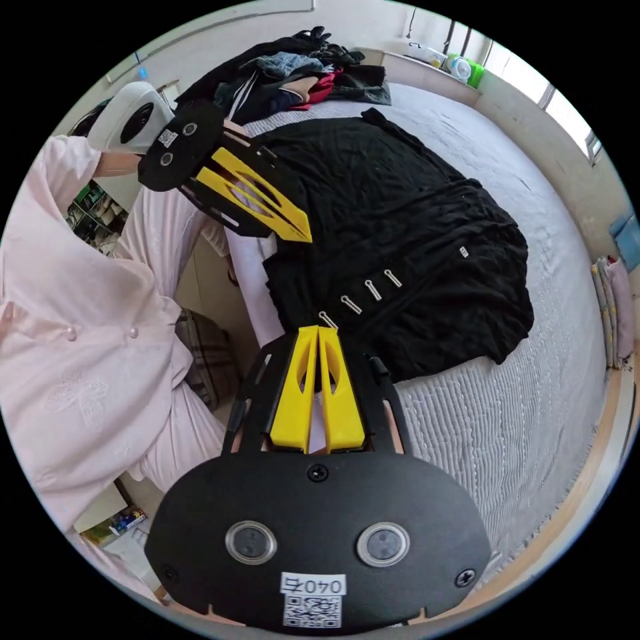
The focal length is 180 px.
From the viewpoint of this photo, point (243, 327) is 74.5 centimeters away.
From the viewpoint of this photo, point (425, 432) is 19.5 centimeters away.
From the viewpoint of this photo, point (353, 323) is 19.8 centimeters away.
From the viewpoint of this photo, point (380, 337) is 19.5 centimeters away.
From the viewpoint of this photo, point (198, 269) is 78.2 centimeters away.
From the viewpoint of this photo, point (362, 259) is 20.8 centimeters away.
